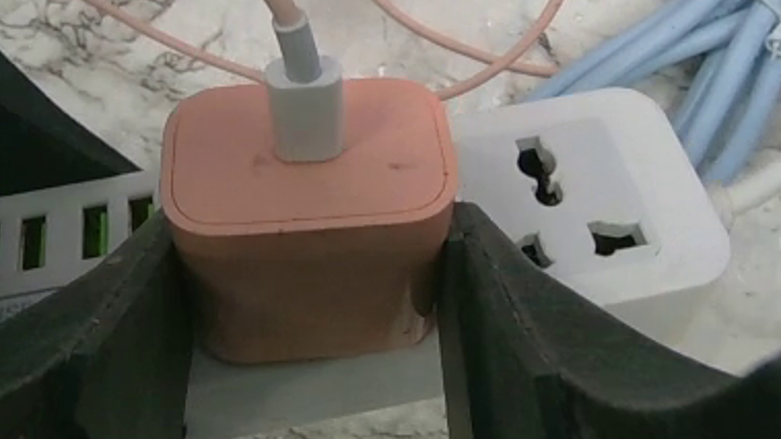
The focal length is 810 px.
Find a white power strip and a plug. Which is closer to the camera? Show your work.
White power strip: at (621, 225), depth: about 15.8 cm
Plug: at (310, 258), depth: about 11.4 cm
Compare the depths: 11.4 < 15.8
Closer to the camera: plug
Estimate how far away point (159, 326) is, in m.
0.108
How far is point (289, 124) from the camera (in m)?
0.110
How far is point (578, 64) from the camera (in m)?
0.233
